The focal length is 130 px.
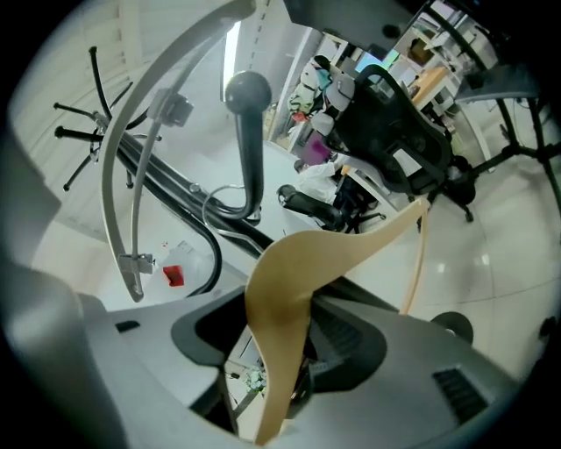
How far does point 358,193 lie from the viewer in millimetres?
1466

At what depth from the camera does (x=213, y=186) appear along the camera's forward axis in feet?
4.857

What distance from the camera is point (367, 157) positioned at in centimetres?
68.1

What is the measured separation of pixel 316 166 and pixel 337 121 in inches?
33.29

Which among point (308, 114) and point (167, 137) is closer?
point (308, 114)

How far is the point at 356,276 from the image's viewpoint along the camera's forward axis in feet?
3.906

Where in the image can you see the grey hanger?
(119, 175)

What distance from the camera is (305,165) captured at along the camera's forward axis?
1.573m

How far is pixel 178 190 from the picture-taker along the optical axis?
122 mm

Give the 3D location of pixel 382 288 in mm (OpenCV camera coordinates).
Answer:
(819, 535, 837)

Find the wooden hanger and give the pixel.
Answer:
(289, 299)

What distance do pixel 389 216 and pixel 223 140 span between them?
2555 millimetres

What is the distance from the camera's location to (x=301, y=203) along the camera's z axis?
1337mm

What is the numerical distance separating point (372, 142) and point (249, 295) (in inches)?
34.32

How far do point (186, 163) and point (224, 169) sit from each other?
551 mm

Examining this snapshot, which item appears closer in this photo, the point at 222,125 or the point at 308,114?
the point at 308,114

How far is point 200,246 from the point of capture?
4.045ft

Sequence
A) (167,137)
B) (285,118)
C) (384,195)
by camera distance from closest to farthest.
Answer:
1. (384,195)
2. (167,137)
3. (285,118)

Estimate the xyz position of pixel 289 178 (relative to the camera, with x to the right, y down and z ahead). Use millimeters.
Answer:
(149, -670, 1976)
